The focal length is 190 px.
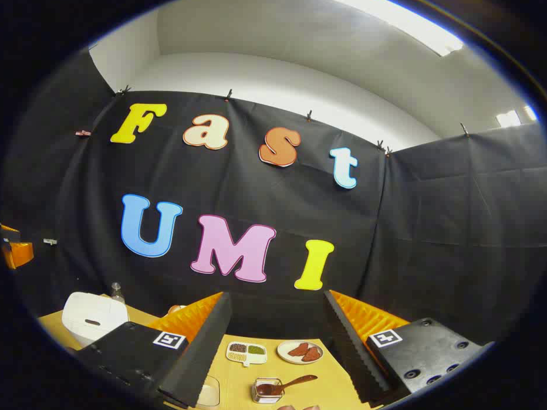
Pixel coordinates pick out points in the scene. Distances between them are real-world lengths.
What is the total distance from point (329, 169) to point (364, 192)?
0.283 m

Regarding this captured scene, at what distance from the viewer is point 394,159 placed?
1.155m

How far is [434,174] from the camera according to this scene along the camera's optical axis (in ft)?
2.596

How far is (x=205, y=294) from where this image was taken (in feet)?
2.526

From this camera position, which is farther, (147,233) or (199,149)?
(199,149)

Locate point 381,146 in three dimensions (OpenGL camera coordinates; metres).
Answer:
(0.859, 0.541, -1.266)

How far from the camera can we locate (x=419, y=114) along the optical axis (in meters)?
1.518

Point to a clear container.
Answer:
[208,394]

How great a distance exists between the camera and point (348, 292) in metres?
0.941

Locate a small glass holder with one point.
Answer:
(265, 392)

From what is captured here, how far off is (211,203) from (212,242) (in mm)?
208

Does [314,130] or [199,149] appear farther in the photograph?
[314,130]

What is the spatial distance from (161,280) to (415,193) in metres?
1.483

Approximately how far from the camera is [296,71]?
1.256 metres

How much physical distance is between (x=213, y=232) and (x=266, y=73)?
1344 millimetres

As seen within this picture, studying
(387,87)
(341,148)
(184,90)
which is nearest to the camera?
(184,90)

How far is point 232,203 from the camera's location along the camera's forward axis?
34.53 inches

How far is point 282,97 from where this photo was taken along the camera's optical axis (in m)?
1.129

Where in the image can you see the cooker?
(94,315)

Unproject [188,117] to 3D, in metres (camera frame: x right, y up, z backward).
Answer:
(-0.460, 0.543, -0.843)

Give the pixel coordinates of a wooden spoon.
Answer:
[292,382]
